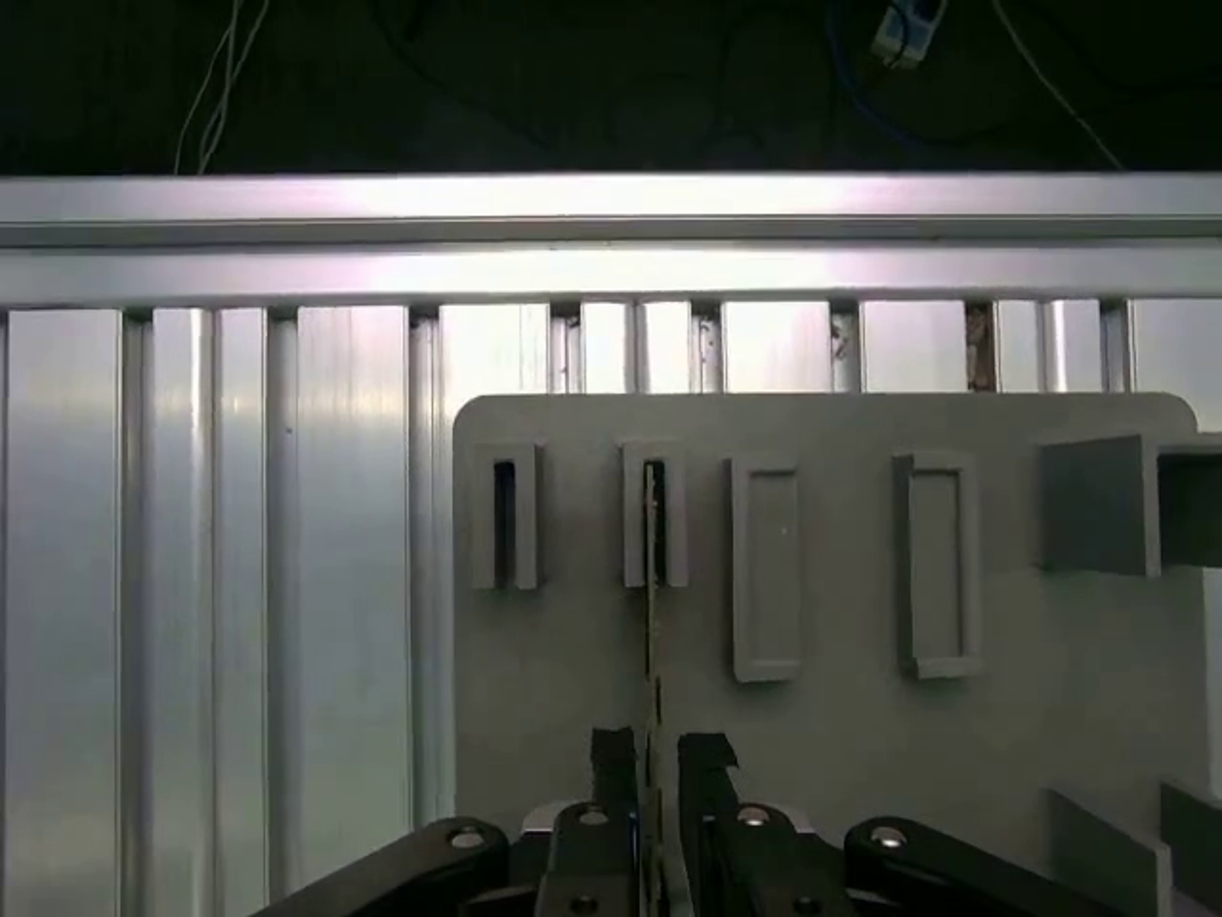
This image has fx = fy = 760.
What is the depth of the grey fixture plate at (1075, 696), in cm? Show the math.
Real span ≈ 20.6 cm
Edge pixels: (455, 631), (1201, 631)
Span in pixels = 1201 − 455 = 746 px
Depth = focal length × real span ÷ span in pixels = 760 × 20.6 ÷ 746 = 21.0 cm
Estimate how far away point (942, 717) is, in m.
0.20
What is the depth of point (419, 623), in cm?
21.0
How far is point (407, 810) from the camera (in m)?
0.21
